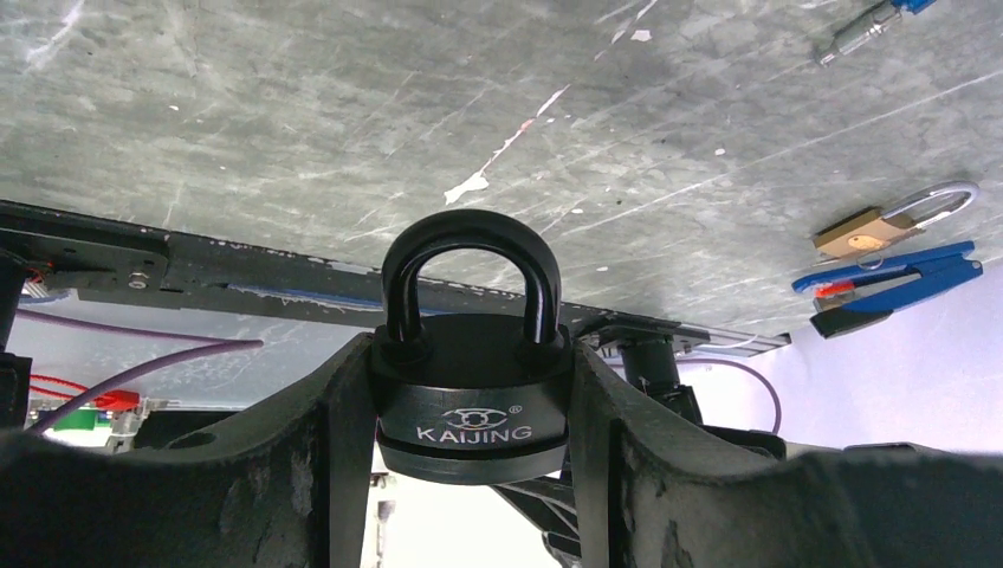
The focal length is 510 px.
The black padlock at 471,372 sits 127 millimeters from the camera.
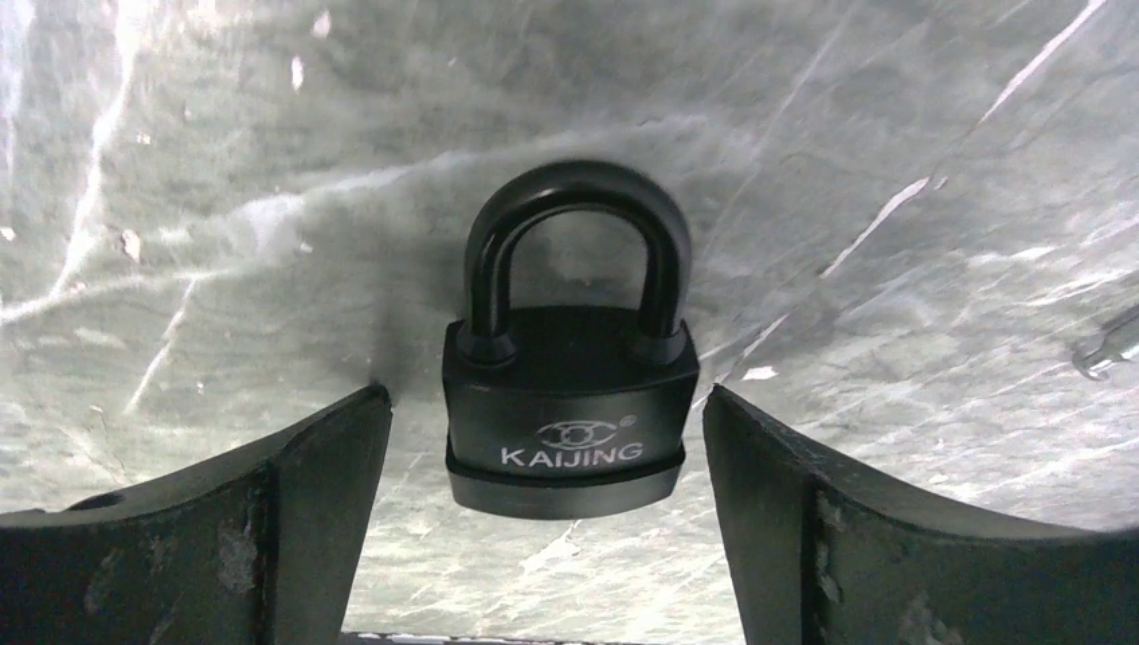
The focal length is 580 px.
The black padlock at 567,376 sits 118 millimeters from the camera.
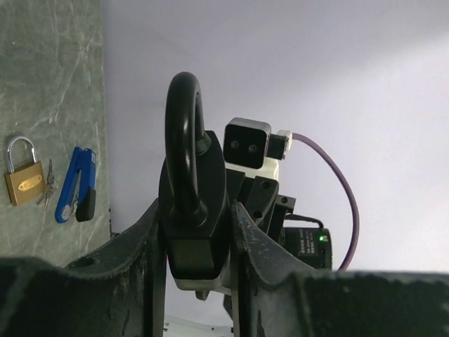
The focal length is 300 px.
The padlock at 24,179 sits 460 millimeters from the camera.
